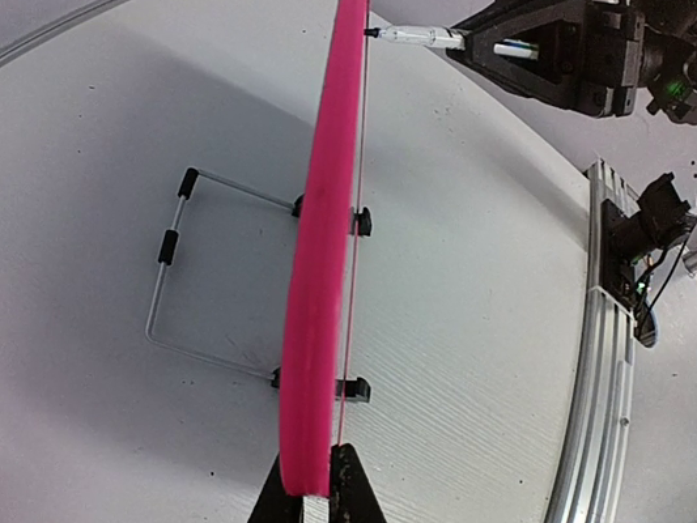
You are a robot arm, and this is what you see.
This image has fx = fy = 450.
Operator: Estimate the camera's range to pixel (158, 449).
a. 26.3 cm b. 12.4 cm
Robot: a.
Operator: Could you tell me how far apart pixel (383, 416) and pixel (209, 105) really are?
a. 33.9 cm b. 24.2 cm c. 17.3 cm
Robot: a.
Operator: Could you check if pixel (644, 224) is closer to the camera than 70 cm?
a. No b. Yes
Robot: b.
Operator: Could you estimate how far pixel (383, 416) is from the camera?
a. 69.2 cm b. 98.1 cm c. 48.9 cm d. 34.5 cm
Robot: d.
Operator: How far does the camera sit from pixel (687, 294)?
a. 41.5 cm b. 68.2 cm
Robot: b.
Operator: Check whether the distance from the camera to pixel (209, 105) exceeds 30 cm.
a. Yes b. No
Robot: a.
